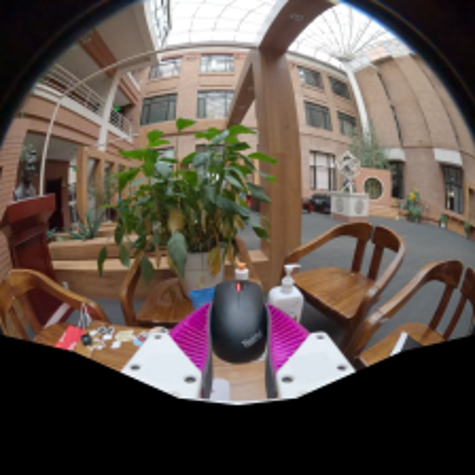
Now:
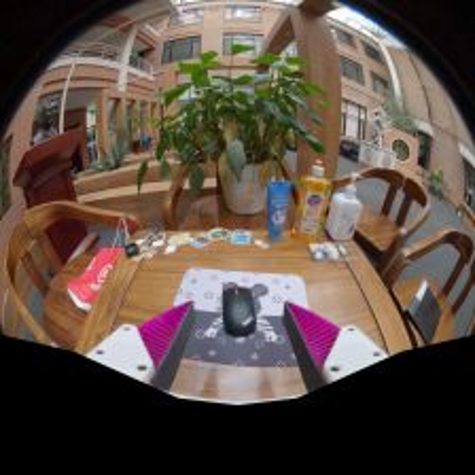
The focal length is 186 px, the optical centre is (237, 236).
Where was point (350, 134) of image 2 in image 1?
[322, 186]
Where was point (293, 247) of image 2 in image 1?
hidden
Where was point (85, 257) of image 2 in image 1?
[58, 328]
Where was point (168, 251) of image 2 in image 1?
[114, 346]
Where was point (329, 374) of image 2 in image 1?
on the gripper
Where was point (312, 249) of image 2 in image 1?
hidden
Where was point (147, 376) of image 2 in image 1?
on the gripper
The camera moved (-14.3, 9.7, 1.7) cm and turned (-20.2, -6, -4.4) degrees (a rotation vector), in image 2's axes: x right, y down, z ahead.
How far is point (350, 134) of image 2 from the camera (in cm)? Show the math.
Match in image 1: (322, 186)
Lens distortion: too large to triangulate
Depth ≈ 602.0 cm
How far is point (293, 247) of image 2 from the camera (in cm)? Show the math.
Match in image 1: hidden, so can't triangulate
Depth ≈ 47.5 cm
